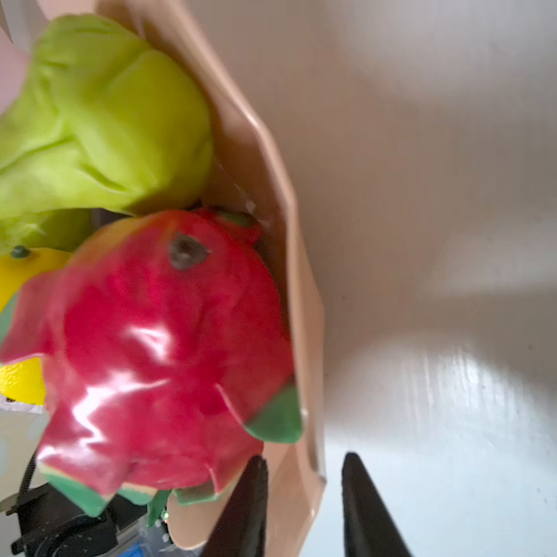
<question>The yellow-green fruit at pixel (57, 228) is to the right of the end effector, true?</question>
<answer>No.</answer>
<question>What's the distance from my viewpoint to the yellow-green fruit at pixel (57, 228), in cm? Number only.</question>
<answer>14.1</answer>
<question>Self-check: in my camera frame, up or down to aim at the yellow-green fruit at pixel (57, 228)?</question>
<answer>up</answer>
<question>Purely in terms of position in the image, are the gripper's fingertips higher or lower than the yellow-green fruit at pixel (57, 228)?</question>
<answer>Lower.</answer>
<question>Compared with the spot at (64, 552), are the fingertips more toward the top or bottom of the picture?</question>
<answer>Top.</answer>
